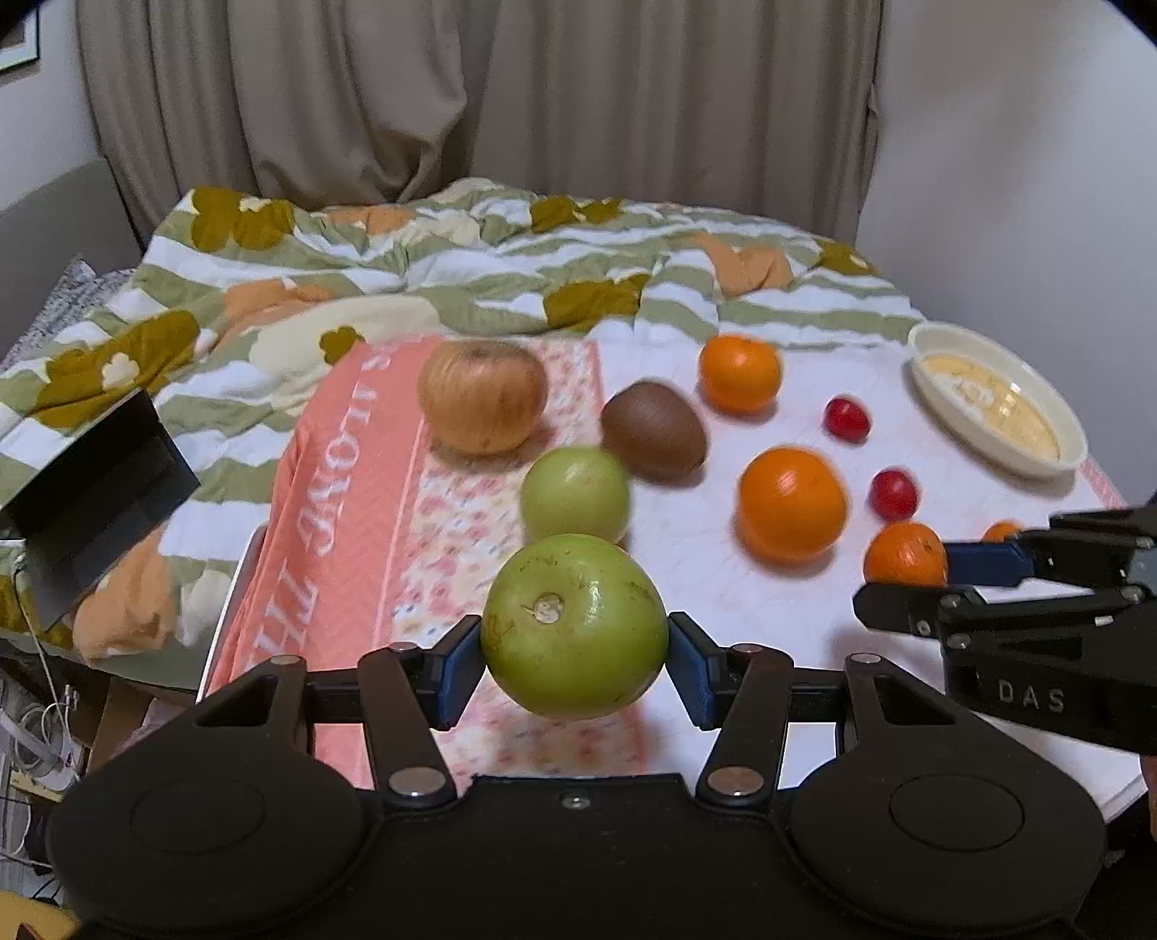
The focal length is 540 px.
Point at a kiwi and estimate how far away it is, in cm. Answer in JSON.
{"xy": [652, 429], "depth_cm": 28.5}
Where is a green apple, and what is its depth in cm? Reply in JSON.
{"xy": [572, 618], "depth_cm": 12.6}
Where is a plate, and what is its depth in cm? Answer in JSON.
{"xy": [1014, 383], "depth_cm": 40.4}
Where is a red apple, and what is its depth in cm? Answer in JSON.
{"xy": [894, 494], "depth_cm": 27.7}
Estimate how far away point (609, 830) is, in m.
0.06
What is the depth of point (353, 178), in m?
1.10
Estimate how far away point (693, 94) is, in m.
1.09
